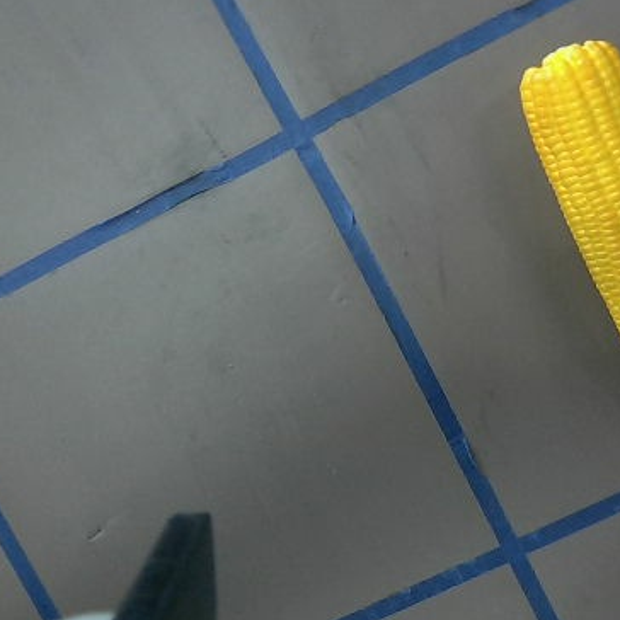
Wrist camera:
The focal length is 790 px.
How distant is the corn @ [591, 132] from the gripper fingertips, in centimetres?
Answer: Around 22.7 cm to the corn @ [591, 132].
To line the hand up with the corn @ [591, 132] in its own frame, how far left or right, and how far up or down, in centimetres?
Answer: Move the gripper 7.8 cm to the right and 8.8 cm up.
